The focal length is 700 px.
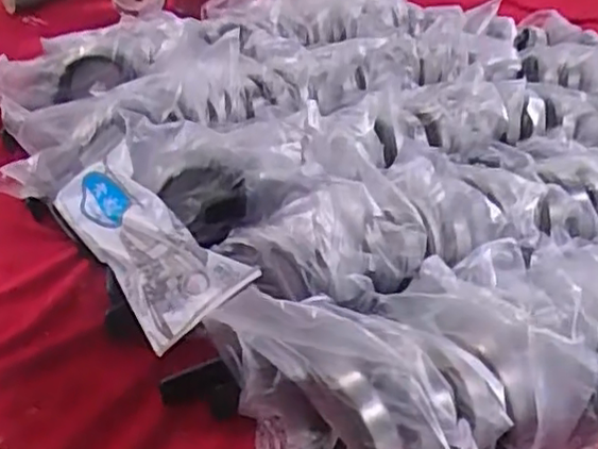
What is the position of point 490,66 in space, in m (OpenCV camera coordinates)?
(0.203, -0.168, 0.762)

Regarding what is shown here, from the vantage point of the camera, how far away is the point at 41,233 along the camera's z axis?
541 mm

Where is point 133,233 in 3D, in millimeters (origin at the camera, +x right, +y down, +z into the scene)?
(-111, 6, 468)

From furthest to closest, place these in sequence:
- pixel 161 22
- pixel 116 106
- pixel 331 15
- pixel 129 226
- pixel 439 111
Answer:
pixel 331 15 → pixel 161 22 → pixel 439 111 → pixel 116 106 → pixel 129 226

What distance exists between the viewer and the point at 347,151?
523mm

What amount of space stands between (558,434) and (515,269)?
0.132 meters

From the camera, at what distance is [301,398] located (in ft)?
1.218

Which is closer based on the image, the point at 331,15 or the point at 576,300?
the point at 576,300

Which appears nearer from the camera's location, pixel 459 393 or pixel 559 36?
pixel 459 393

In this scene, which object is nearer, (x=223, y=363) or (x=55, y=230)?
(x=223, y=363)

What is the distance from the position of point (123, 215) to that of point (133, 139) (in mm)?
71

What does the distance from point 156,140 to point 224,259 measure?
0.118 metres

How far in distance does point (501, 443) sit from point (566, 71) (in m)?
0.544

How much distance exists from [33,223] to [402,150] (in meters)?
0.296

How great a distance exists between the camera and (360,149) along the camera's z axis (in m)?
0.521

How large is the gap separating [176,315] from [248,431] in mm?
83

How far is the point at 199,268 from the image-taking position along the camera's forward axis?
449mm

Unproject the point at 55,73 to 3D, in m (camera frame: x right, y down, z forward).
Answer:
(-0.226, -0.140, 0.649)

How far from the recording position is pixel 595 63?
2.585 feet

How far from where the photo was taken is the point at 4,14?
911 mm

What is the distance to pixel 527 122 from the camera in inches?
26.86

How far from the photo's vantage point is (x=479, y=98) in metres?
0.660

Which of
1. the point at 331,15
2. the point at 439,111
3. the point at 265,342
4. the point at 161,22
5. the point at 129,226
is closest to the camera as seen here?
the point at 265,342
